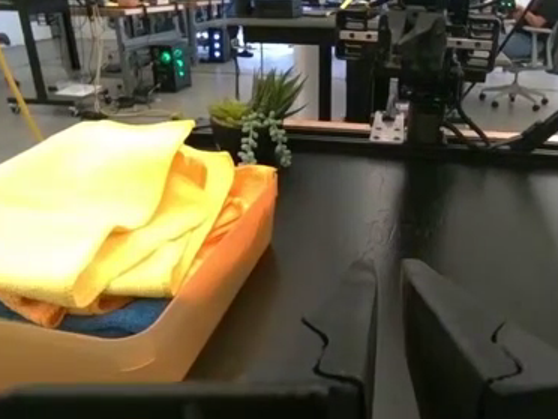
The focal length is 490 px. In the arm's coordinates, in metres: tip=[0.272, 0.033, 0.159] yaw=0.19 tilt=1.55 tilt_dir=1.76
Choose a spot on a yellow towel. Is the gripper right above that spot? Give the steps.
Yellow towel: at (62, 223)
Spot straight below the gripper: below the picture
Error right in the picture ≈ -0.198 m
Error up in the picture ≈ 0.201 m
Picture right, in the arm's axes = (cos(yaw), sin(yaw)) = (cos(0.19), sin(0.19)) = (0.982, 0.189)
Picture up, in the arm's axes = (-sin(yaw), cos(yaw)) = (-0.189, 0.982)
Move = error right × picture right + error up × picture up = -0.198 × (0.982, 0.189) + 0.201 × (-0.189, 0.982) = (-0.232, 0.160) m
Target = tip + move = (0.272, 0.033) + (-0.232, 0.160) = (0.040, 0.193) m
Length of the move = √((-0.232)² + 0.160²) = 0.282 m
Lined up (within 0.02 m)? 0.282 ≥ 0.02, so no
